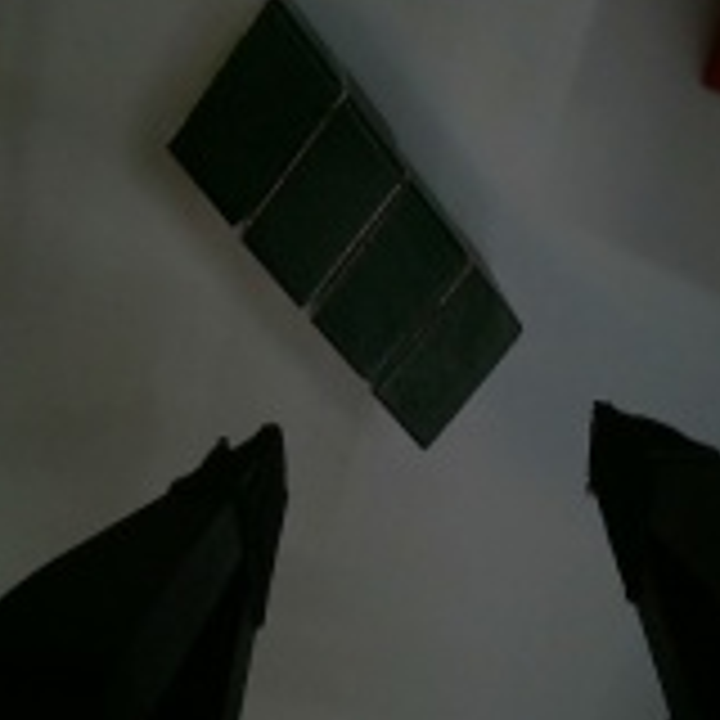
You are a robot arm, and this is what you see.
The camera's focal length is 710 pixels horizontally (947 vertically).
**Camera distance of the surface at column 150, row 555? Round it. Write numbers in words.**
Nine centimetres.

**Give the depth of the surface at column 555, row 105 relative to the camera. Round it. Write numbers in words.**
Twenty centimetres.

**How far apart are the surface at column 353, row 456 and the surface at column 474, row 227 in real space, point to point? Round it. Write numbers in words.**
Seven centimetres.

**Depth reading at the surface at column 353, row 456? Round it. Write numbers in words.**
Twenty-three centimetres.

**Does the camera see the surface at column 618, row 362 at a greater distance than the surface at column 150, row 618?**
Yes.

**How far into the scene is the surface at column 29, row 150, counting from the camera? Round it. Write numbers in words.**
Nineteen centimetres.

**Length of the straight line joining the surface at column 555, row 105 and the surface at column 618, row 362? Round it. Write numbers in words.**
Seven centimetres.

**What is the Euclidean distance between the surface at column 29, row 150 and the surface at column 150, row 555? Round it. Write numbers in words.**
Thirteen centimetres.

